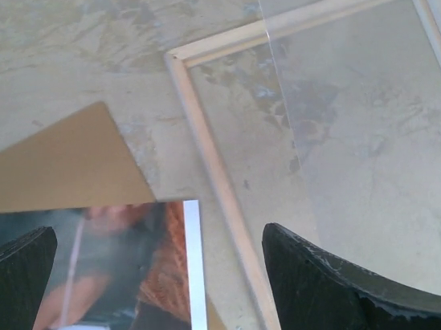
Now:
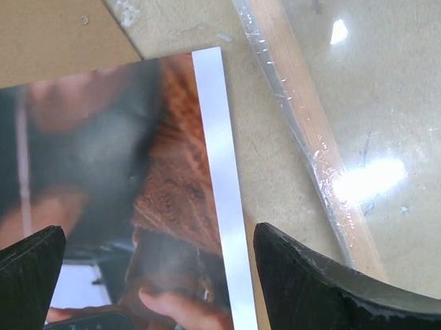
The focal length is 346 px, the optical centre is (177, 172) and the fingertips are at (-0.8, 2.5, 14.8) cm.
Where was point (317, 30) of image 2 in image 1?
[246, 196]
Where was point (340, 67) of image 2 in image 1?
[258, 216]
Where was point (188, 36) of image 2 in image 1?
[181, 192]
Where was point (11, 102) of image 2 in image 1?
[77, 216]
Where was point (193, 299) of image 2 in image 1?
out of view
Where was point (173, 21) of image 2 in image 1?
[174, 183]
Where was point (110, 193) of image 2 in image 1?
[126, 277]
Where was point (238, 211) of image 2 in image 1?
[202, 293]
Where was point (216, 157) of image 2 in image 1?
[191, 259]
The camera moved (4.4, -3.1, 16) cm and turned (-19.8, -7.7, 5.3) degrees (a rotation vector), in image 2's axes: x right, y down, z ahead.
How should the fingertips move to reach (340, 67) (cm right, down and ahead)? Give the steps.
Same point in image 1: (258, 216)
Lens distortion: small
Without the rotation = (258, 216) rotated by (19.8, 7.7, -5.3) degrees = (310, 84)
Parallax in x = 310 - 340 = -30 px
Pixels from centre = 310 - 177 = 133 px
Depth = (focal length * move right - pixels from centre * move ahead) / parallax = (346 * 4.4 - 133 * 16) / (-30) = (1522.4 - 2128) / (-30) = -605.6 / (-30) = 20.2 cm
Right of the camera ≈ 9.7 cm
Down from the camera ≈ -6.3 cm
Offset = (right, down, depth) - fingertips = (9.7, -6.3, 20.2) - (-0.8, 2.5, 14.8) = (10.5, -8.8, 5.4) cm
Between the fingers? no
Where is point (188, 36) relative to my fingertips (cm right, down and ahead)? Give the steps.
Same point in image 1: (181, 192)
Lens distortion: small
Without the rotation = (181, 192) rotated by (19.8, 7.7, -5.3) degrees = (226, 66)
Parallax in x = 226 - 188 = 38 px
Pixels from centre = 226 - 177 = 49 px
Depth = (focal length * move right - pixels from centre * move ahead) / parallax = (346 * 4.4 - 49 * 16) / 38 = (1522.4 - 784) / 38 = 738.4 / 38 = 19.4 cm
Right of the camera = (x - centre x) * depth / focal length = (188 - 177) * 19.4 / 346 = 0.6 cm
Down from the camera = (y - centre y) * depth / focal length = (36 - 172) * 19.4 / 346 = -7.6 cm
Offset = (right, down, depth) - fingertips = (0.6, -7.6, 19.4) - (-0.8, 2.5, 14.8) = (1.4, -10.1, 4.6) cm
Between the fingers? no
